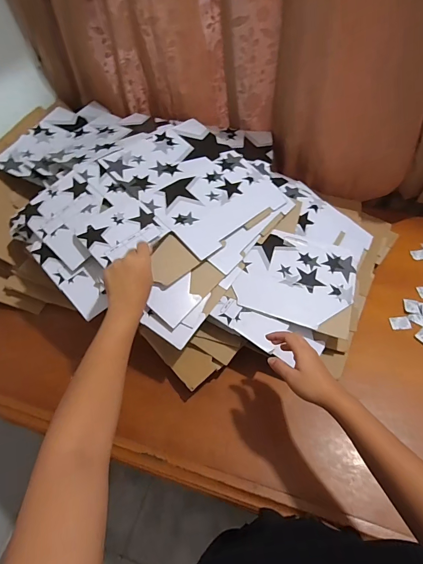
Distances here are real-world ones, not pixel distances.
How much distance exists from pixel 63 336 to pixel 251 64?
29.84 inches

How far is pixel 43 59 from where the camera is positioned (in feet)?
2.910

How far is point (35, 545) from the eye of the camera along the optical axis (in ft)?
0.772

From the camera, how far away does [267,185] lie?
0.778 metres

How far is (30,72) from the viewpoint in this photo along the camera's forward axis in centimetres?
88.9

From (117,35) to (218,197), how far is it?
468 millimetres

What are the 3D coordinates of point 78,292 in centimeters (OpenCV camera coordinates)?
(-24.6, 2.0, 62.0)

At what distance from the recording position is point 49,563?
0.219 meters

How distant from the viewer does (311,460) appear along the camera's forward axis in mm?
561

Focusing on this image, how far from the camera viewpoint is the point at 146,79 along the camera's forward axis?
86.9 cm

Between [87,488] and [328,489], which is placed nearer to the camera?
[87,488]

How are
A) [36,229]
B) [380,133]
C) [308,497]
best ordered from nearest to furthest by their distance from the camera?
[308,497] → [36,229] → [380,133]

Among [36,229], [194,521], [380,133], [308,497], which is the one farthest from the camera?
[194,521]

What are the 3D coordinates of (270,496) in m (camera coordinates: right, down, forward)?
(0.097, 0.349, 0.533)

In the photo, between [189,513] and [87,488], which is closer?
[87,488]

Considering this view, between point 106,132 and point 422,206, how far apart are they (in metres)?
0.865

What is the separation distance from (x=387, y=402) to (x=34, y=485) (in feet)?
1.888

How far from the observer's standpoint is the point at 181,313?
60.0 cm

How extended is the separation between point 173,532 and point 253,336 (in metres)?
0.960

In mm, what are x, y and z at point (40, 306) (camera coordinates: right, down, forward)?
(-415, 60, 814)

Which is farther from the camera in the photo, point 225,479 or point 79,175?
point 79,175

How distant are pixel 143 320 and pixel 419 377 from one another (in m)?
0.534

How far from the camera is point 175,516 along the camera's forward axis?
3.808 ft
